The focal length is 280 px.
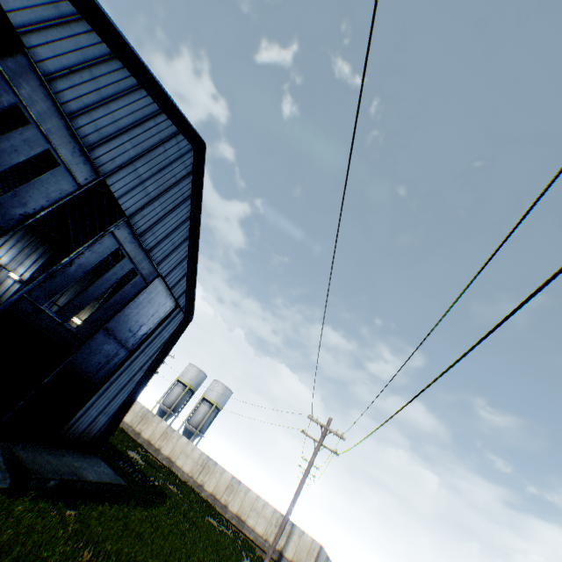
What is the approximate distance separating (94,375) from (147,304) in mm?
5054

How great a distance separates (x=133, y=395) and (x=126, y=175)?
15.7m

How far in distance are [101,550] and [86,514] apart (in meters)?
2.04

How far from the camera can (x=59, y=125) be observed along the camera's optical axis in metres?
10.6

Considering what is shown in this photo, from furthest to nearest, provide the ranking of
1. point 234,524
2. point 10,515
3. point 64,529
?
1. point 234,524
2. point 64,529
3. point 10,515

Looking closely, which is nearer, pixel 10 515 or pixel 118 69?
pixel 10 515

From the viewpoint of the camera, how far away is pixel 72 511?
12906 mm

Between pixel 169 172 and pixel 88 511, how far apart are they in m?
17.5

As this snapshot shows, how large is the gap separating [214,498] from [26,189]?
121 ft

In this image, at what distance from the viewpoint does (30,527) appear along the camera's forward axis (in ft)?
31.6

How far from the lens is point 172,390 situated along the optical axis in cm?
4738

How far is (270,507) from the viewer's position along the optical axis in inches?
1278

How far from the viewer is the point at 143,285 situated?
17297 millimetres

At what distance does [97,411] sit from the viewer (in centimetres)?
1834

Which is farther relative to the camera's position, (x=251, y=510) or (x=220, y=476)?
(x=220, y=476)

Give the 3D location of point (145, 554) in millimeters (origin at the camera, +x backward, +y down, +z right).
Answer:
(-13203, 12852, -6375)

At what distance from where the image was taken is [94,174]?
40.5 feet

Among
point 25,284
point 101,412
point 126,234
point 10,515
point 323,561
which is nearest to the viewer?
point 10,515

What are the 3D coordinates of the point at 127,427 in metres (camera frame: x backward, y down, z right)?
(-38.25, 19.90, -20.86)

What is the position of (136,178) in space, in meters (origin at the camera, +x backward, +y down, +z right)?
(-14.31, -5.21, -7.36)

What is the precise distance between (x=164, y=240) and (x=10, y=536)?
541 inches

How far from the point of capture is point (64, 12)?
31.6 feet
